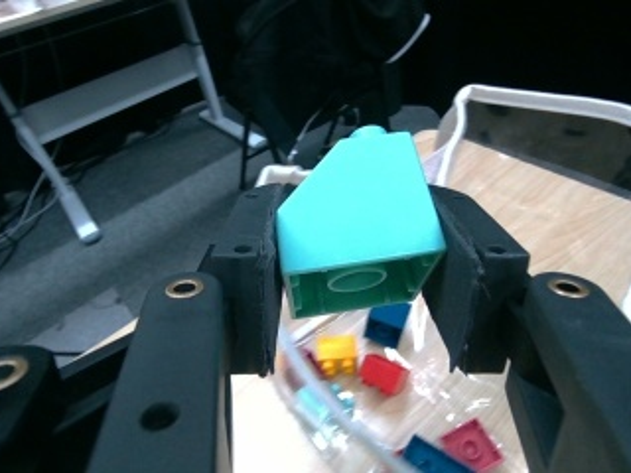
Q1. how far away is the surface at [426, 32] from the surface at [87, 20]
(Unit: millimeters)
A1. 1263 mm

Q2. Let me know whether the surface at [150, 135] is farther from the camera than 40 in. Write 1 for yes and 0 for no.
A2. 1

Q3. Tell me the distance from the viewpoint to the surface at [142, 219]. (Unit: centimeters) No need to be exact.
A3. 165 cm

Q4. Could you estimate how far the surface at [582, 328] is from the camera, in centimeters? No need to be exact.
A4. 6 cm

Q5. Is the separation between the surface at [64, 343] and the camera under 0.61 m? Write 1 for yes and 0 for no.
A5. 0

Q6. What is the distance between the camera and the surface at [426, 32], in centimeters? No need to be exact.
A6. 132 cm

